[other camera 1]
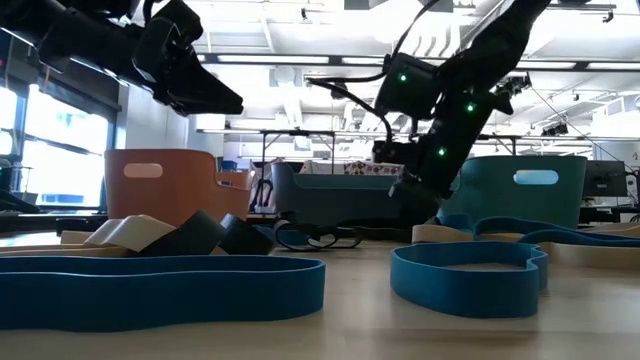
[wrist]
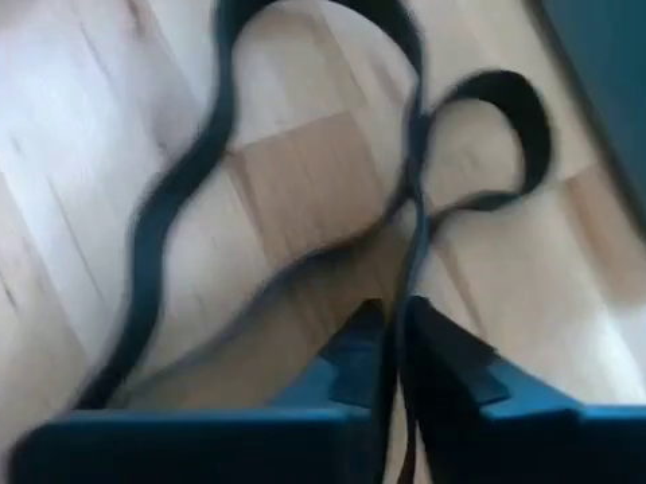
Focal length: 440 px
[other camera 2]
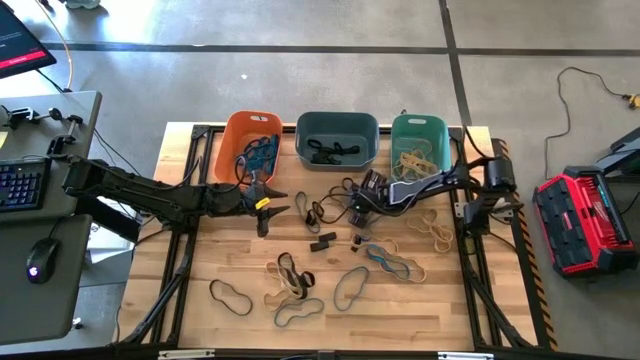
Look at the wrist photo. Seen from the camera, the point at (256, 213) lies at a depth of 11.0 cm.
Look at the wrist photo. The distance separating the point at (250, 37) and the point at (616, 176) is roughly 12.5 cm.
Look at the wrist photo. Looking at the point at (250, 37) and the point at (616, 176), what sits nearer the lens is the point at (250, 37).
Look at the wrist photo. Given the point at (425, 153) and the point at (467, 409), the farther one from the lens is the point at (425, 153).
